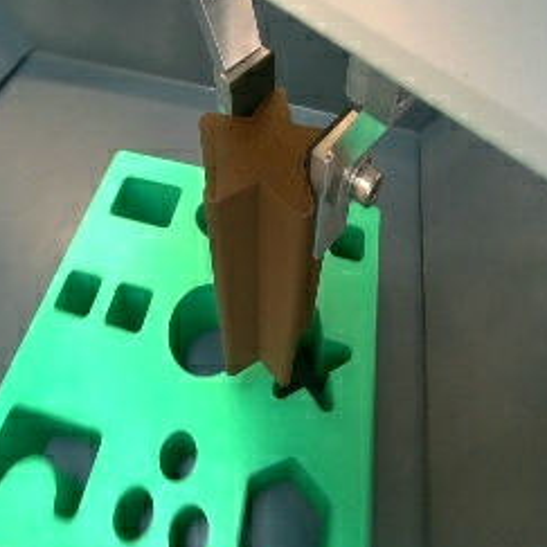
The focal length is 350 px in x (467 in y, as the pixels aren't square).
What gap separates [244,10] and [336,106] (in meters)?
0.308

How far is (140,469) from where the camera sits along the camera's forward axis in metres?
0.196

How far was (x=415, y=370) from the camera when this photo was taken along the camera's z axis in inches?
11.11

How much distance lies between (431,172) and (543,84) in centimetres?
32.3

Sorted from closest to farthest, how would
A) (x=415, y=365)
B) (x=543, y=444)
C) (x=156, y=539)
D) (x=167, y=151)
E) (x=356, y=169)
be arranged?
1. (x=356, y=169)
2. (x=156, y=539)
3. (x=543, y=444)
4. (x=415, y=365)
5. (x=167, y=151)

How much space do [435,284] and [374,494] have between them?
13.9 cm

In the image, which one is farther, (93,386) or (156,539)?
(93,386)

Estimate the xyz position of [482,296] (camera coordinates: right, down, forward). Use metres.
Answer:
(0.156, 0.013, 0.264)

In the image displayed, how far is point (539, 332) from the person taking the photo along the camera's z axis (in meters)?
0.227

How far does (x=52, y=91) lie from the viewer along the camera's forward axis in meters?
0.423

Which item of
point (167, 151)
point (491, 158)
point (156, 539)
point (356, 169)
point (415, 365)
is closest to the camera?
point (356, 169)

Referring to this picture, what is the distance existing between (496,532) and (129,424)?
0.217 metres

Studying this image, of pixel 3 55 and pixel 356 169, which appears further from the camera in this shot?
pixel 3 55

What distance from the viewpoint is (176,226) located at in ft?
0.892

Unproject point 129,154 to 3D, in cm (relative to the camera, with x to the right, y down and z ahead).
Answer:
(-12.6, -7.8, 30.3)

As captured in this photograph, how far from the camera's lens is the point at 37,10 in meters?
0.426

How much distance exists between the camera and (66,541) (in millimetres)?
179

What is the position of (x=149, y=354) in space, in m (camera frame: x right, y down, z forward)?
(-0.081, 0.040, 0.226)

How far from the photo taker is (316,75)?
1.281 feet

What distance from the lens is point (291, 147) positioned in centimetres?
12.0

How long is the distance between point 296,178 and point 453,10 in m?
0.056

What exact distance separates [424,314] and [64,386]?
27.6cm

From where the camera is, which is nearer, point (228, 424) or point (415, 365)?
point (228, 424)
